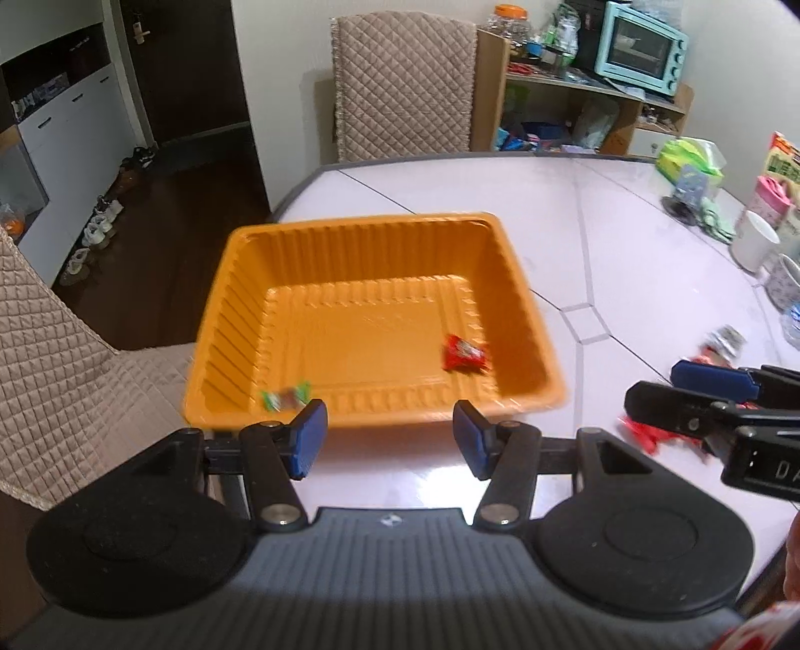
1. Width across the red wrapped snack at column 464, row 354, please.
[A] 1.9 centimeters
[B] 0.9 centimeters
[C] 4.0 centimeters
[C]
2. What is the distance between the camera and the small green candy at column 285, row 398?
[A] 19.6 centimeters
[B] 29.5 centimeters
[B]
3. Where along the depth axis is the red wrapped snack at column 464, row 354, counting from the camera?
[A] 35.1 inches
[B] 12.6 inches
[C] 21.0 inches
[B]
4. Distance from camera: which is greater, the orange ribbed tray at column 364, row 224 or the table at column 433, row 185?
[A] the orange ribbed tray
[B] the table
[B]
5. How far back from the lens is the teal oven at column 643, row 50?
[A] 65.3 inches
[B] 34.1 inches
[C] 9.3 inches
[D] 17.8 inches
[B]
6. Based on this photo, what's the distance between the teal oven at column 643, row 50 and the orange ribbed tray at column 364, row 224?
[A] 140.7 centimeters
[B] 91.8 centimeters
[A]
